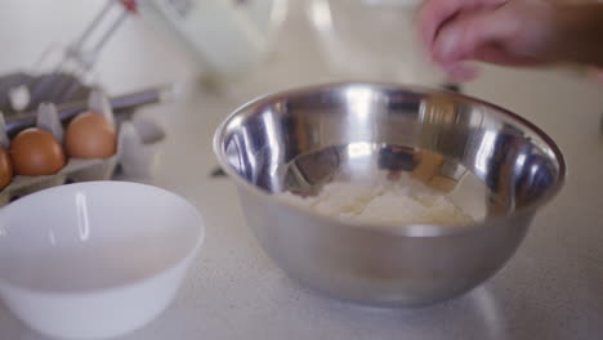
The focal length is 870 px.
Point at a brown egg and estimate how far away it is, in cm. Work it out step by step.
Pixel: (36, 153)
Endpoints: (10, 147), (63, 160)
Apparent span = √((63 - 10)² + (160 - 147)²) = 55 px
Real span ≈ 4.3 cm
Distance from the camera = focal length × real span / apparent span = 870 × 4.3 / 55 = 68.0 cm
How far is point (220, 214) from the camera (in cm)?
72.6
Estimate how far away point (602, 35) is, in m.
0.522
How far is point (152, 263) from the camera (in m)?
0.626
